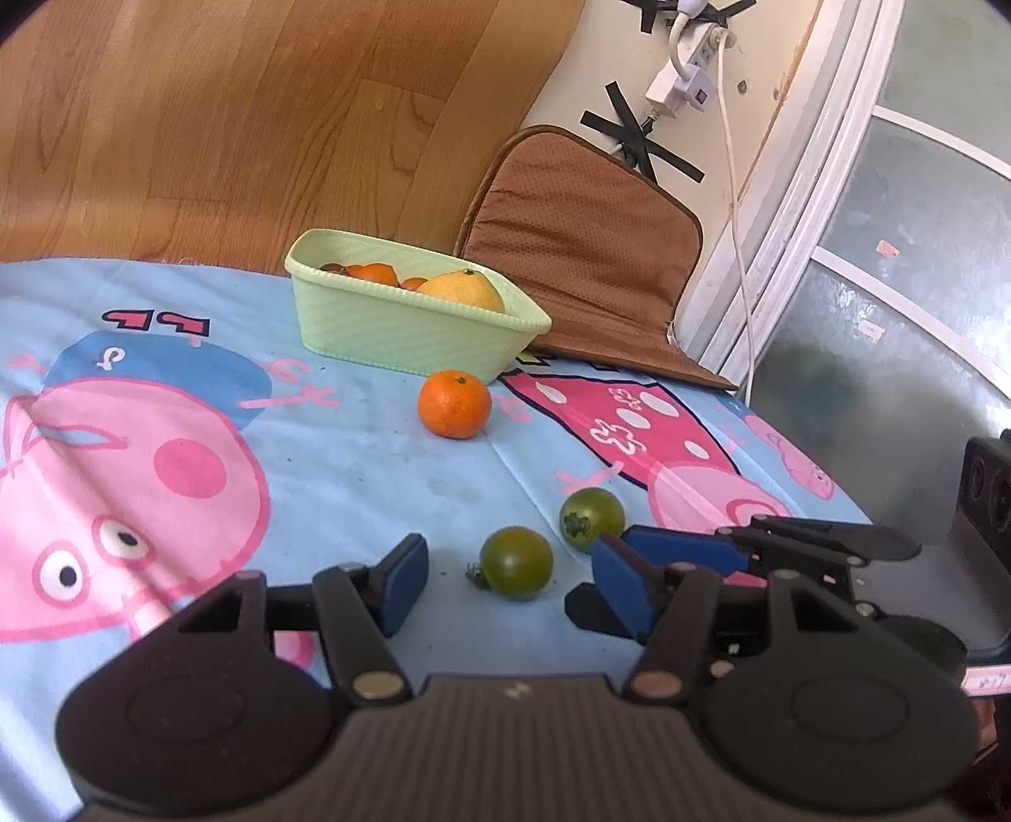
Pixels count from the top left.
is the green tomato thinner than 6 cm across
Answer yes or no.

Yes.

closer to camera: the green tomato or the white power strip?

The green tomato.

